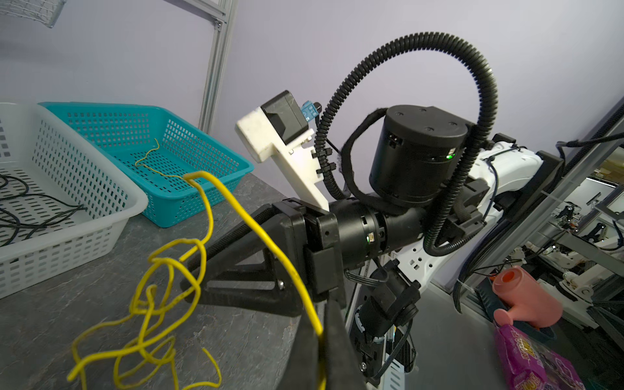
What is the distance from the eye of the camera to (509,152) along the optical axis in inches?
12.94

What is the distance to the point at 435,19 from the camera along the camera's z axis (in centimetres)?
53.6

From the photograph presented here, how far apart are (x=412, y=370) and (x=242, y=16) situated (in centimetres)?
97.8

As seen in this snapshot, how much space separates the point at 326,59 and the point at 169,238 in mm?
590

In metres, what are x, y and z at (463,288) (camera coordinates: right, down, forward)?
(0.437, 0.269, 0.651)

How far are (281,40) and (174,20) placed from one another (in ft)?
0.949

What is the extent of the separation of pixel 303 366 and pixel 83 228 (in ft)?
1.106

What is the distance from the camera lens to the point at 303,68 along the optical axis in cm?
67.4

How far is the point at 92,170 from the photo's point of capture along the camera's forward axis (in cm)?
36.4

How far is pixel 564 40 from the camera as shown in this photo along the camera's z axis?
1.540 feet

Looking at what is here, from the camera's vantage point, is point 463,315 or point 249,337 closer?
point 249,337

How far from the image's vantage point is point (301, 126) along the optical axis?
0.159 metres

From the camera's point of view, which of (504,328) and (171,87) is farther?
(171,87)

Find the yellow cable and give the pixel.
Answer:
(257, 228)

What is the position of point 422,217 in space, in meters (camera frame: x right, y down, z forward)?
(0.094, 0.021, 0.194)

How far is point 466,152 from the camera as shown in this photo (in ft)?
0.498

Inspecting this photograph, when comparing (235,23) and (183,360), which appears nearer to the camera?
(183,360)

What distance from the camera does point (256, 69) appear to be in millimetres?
728
